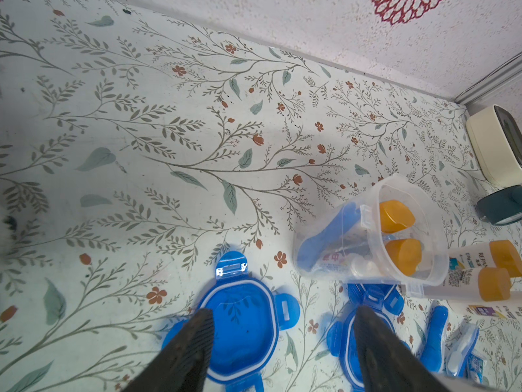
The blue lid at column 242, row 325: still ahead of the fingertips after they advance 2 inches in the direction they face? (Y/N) Y.
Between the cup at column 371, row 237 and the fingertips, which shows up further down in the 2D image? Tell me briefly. In the 2D image, the fingertips appear further down.
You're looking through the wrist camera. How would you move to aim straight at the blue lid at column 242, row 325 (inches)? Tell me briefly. Roughly 1.8 inches to the left and 4.6 inches down.
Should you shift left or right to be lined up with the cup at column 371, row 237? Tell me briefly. Going by the photo, right.
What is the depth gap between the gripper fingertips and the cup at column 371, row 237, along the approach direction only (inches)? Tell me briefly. Estimated 2.3 inches.
